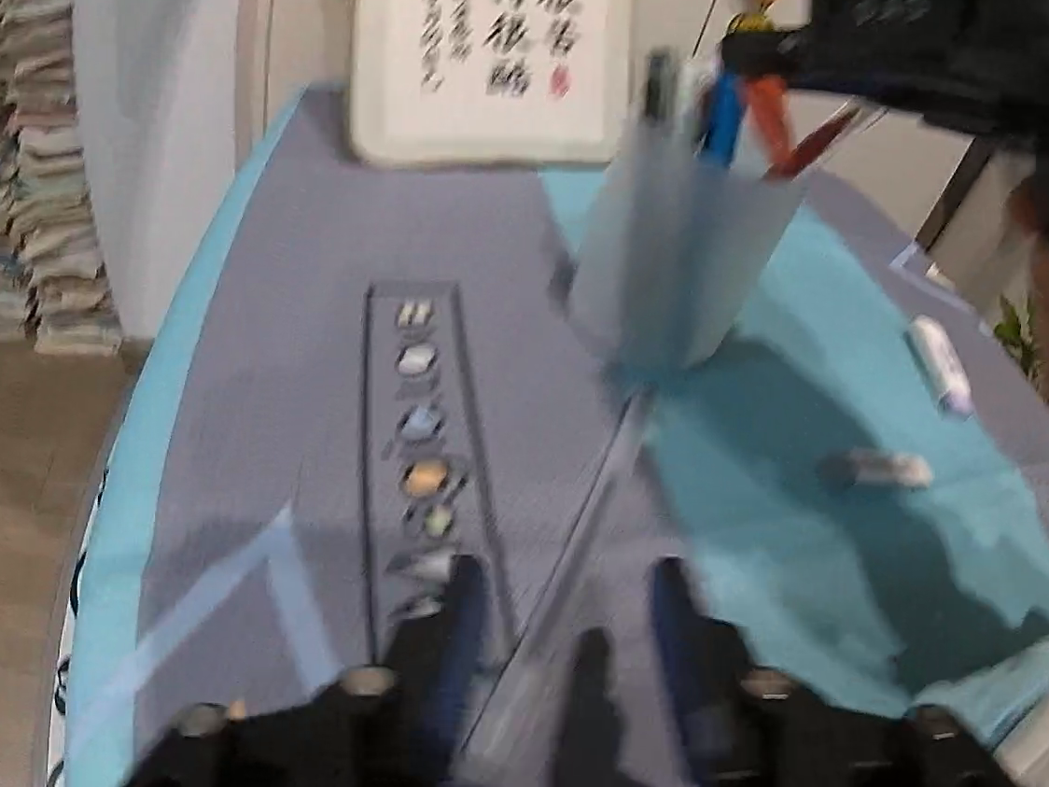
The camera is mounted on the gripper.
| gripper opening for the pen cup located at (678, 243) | 7 centimeters |
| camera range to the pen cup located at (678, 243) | 19 centimeters |
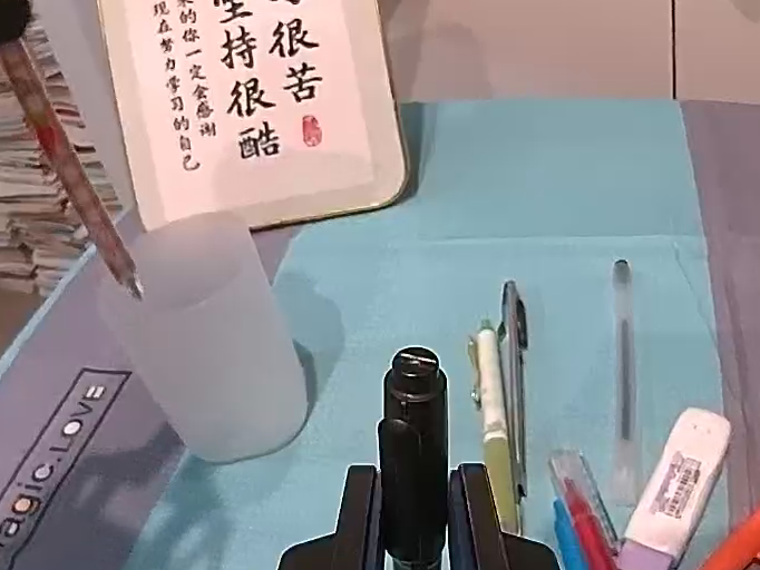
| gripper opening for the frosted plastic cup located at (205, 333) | 7 centimeters |
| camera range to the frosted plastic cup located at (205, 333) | 26 centimeters |
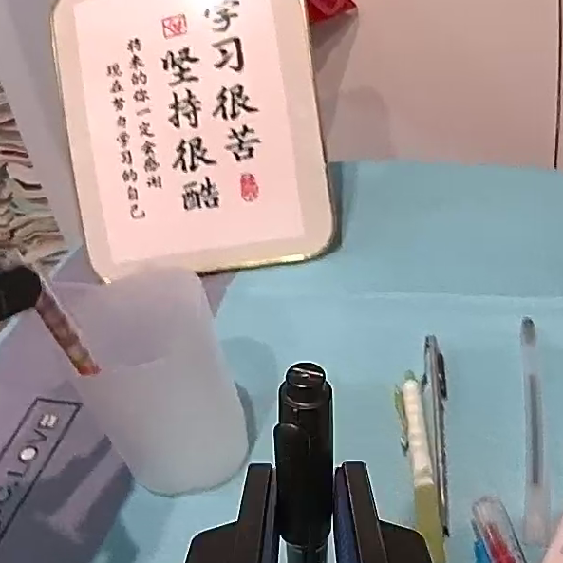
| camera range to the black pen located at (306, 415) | 10 centimeters |
